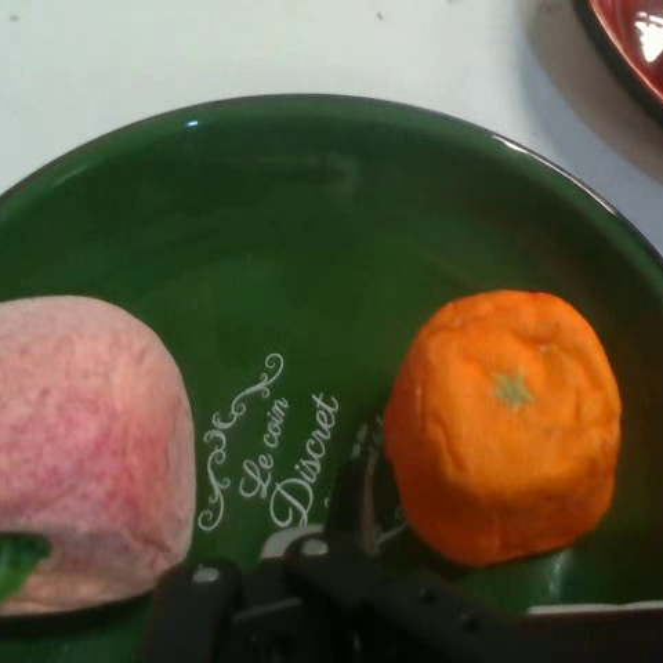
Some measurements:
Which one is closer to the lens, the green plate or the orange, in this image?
orange
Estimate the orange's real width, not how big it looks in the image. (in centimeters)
6.0
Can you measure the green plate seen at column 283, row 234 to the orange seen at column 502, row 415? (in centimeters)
10.1
